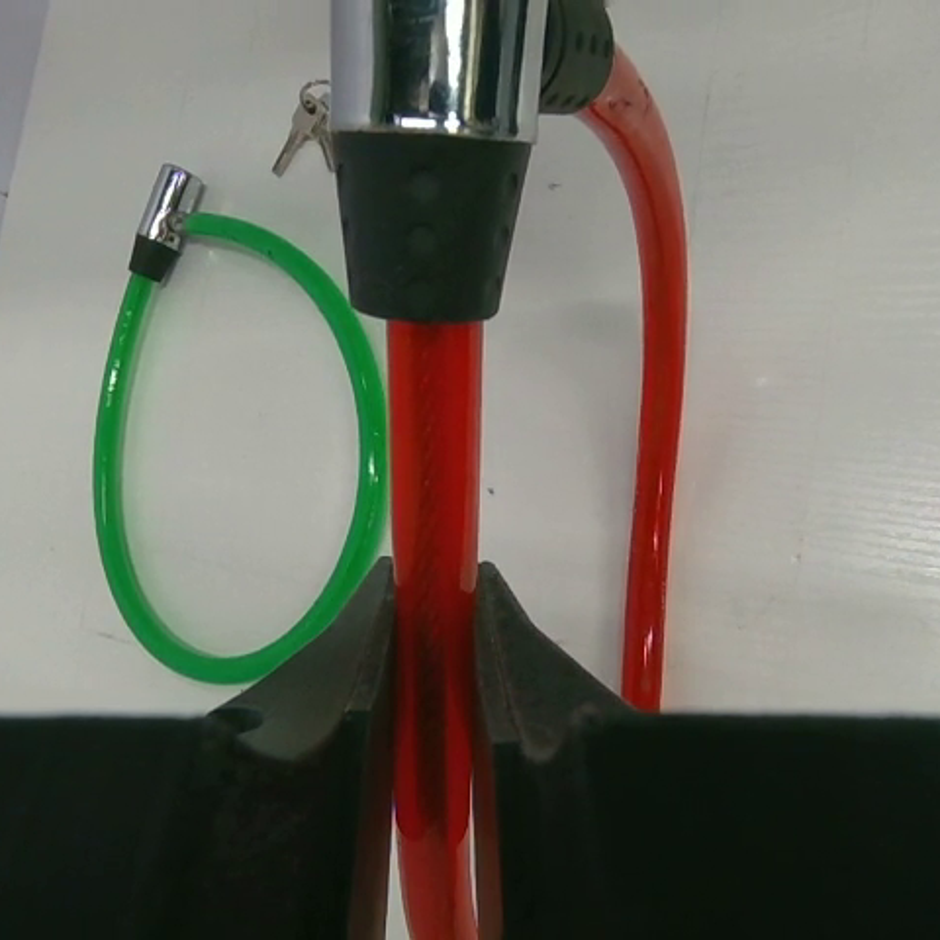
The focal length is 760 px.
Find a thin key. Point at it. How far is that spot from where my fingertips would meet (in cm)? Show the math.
Where the fingertips would meet: at (434, 576), depth ≈ 14.9 cm
Thin key: at (312, 116), depth ≈ 36.0 cm
Ahead = object depth − fingertip depth = 36.0 − 14.9 = 21.1 cm
Right of the fingertips ≈ -6.4 cm
Down from the fingertips ≈ -19.2 cm
Total distance = √(ahead² + right² + down²) = √(21.1² + (-6.4)² + (-19.2)²) = 29.2 cm
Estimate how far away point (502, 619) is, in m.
0.109
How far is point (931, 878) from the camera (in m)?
0.031
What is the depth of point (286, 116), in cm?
37.5
